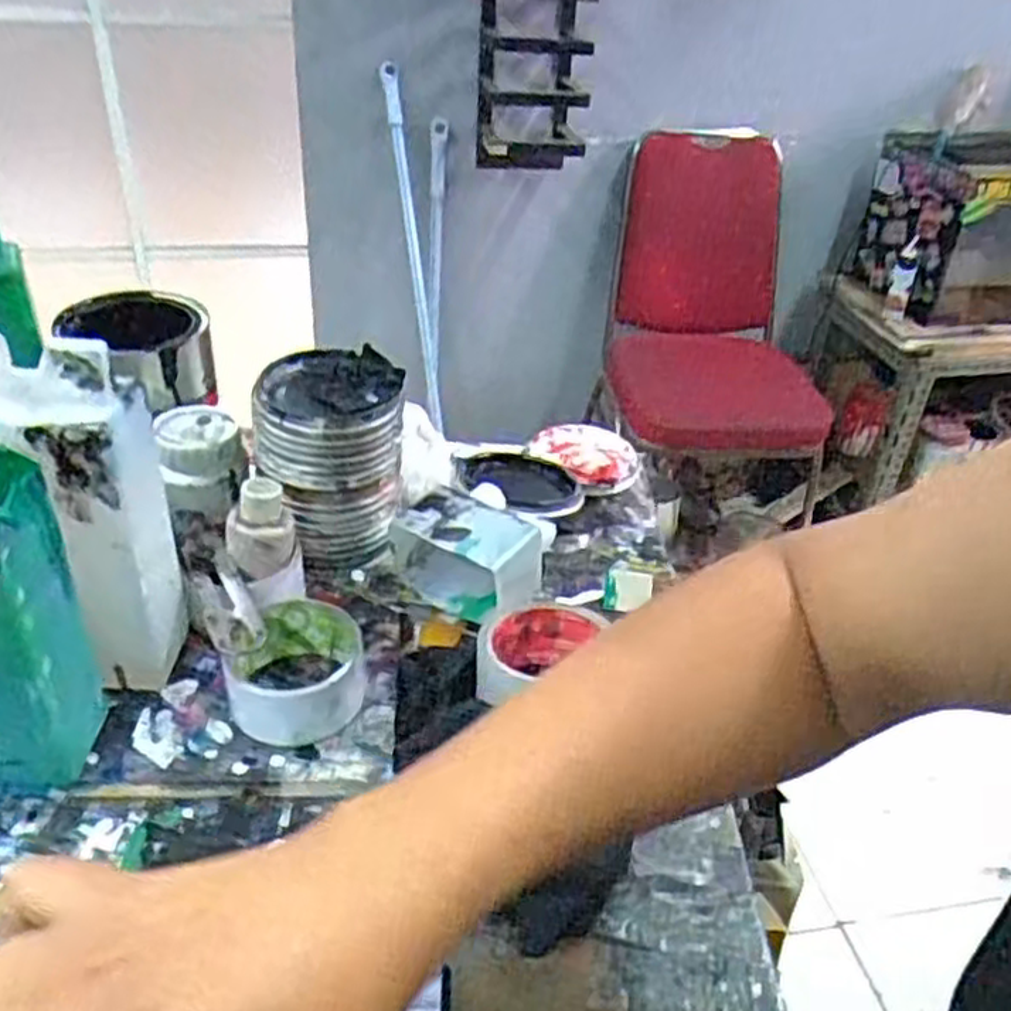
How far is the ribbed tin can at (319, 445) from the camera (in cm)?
68.6
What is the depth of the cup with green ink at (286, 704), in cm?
58.0
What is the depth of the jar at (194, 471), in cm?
67.2
